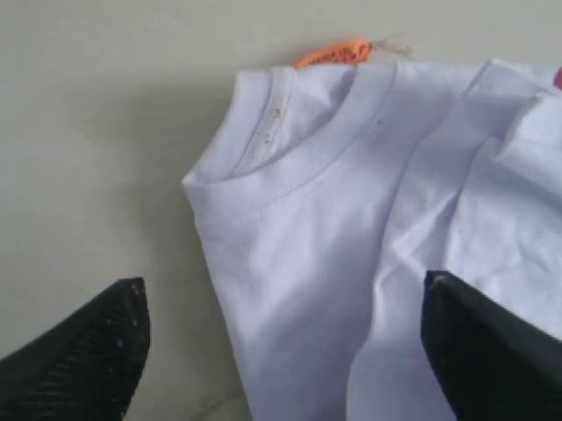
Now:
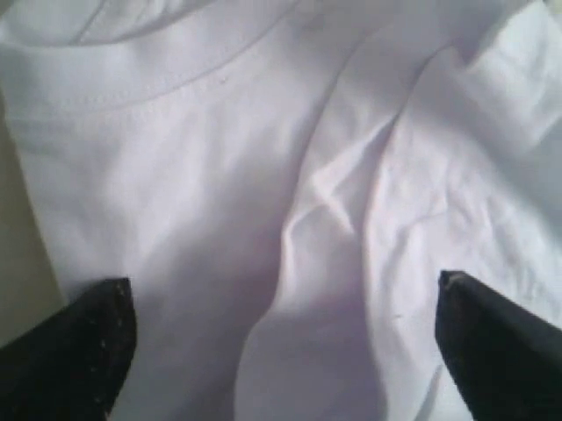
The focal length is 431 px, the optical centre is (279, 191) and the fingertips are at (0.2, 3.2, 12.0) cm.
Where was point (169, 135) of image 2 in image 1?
[287, 222]
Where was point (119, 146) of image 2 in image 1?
[257, 233]
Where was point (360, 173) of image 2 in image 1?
[434, 237]
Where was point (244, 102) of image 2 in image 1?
[337, 194]
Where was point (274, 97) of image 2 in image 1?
[358, 189]
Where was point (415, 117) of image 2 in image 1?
[476, 191]
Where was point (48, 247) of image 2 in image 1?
[218, 299]
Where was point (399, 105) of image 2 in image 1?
[460, 183]
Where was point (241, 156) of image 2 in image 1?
[339, 231]
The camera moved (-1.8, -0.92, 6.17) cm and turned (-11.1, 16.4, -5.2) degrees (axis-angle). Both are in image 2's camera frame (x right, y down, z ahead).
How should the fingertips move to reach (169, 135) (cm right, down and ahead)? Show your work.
Match in image 1: (287, 222)
Lens distortion: small
Corrected for the turn = (287, 222) rotated by (11.1, -16.4, 5.2) degrees = (161, 132)
Shift in x = 161 - 169 = -8 px, too small to triangulate
Depth by eye ~ 12.2 cm
Right of the camera = (x - centre x) * depth / focal length = (169 - 279) * 12.2 / 431 = -3.1 cm
Down from the camera = (y - centre y) * depth / focal length = (135 - 191) * 12.2 / 431 = -1.6 cm
From the fingertips = (right, down, depth) - fingertips = (-3.1, -1.6, 12.2) - (0.2, 3.2, 12.0) = (-3.3, -4.8, 0.2) cm
Between the fingers? no
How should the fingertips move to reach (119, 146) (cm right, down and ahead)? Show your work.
Match in image 1: (257, 233)
Lens distortion: small, but there's too little parallax to triangulate reliably
Depth by eye ~ 11.4 cm
Right of the camera = (x - centre x) * depth / focal length = (119 - 279) * 11.4 / 431 = -4.2 cm
Down from the camera = (y - centre y) * depth / focal length = (146 - 191) * 11.4 / 431 = -1.2 cm
From the fingertips = (right, down, depth) - fingertips = (-4.2, -1.2, 11.4) - (0.2, 3.2, 12.0) = (-4.4, -4.4, -0.6) cm
Between the fingers? no
